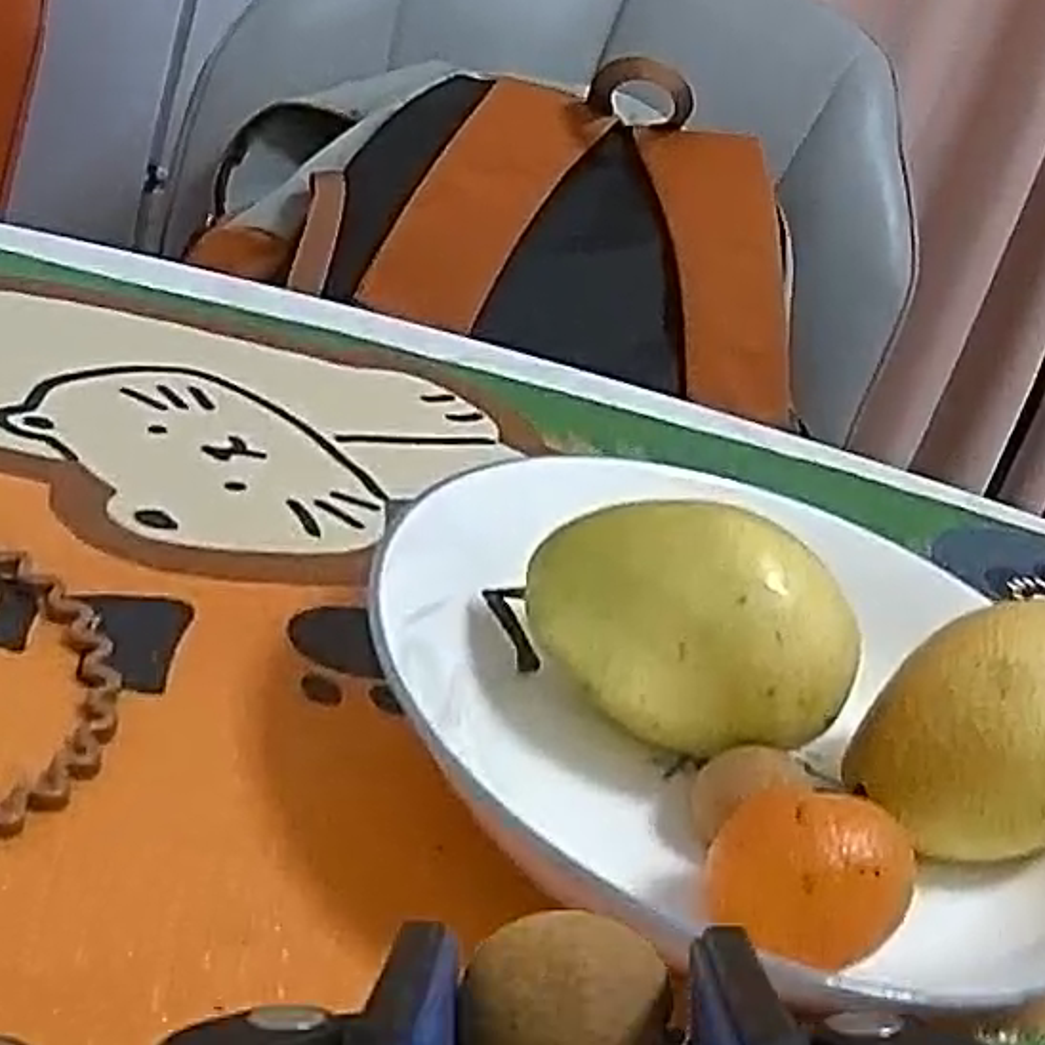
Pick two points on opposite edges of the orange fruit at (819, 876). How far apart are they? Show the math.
Physical size ≈ 4.2 cm
Edge pixels: (716, 836), (904, 909)
Size in pixels = √((904 - 716)² + (909 - 836)²) = 202 px
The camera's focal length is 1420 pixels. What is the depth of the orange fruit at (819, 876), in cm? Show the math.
Distance = focal length × physical size / size in pixels = 1420 × 4.2 / 202 = 29.5 cm
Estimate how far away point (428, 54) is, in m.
0.872
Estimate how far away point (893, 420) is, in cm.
174.3
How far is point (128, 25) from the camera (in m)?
1.016
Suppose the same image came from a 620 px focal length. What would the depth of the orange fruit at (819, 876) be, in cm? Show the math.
Distance = focal length × physical size / size in pixels = 620 × 4.2 / 202 = 12.9 cm
